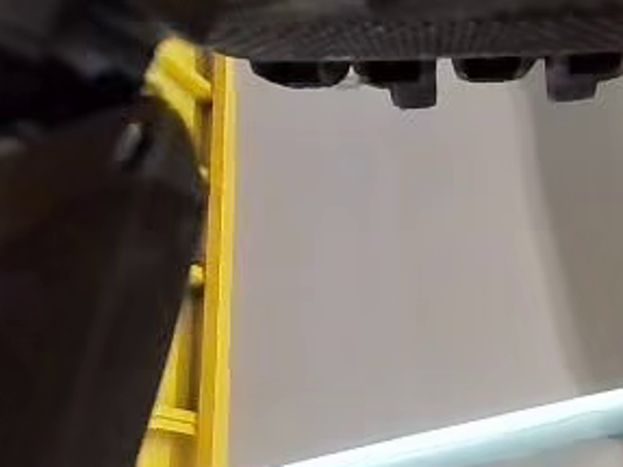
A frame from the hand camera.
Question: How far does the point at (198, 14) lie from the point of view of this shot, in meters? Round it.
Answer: 0.06 meters.

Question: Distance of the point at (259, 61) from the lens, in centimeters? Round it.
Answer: 8 centimeters.

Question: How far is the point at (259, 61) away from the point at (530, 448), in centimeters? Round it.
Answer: 99 centimeters.

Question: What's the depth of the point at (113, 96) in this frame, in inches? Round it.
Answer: 2 inches.

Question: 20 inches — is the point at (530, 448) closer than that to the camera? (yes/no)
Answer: No.

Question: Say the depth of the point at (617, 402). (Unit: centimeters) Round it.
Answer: 92 centimeters.

